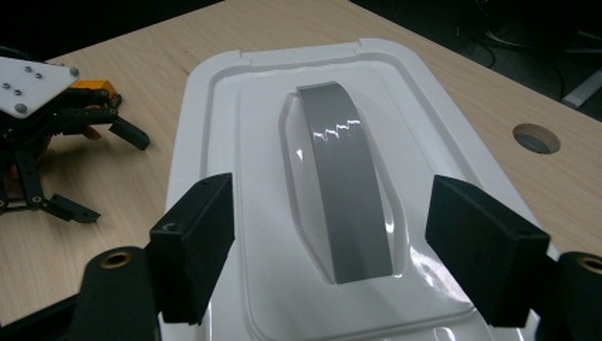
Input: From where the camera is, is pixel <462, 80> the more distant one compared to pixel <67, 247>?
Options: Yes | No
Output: Yes
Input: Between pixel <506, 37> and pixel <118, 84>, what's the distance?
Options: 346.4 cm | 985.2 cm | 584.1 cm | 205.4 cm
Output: 205.4 cm
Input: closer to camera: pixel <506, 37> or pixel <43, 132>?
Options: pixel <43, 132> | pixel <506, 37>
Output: pixel <43, 132>
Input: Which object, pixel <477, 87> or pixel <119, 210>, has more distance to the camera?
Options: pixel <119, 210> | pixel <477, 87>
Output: pixel <477, 87>
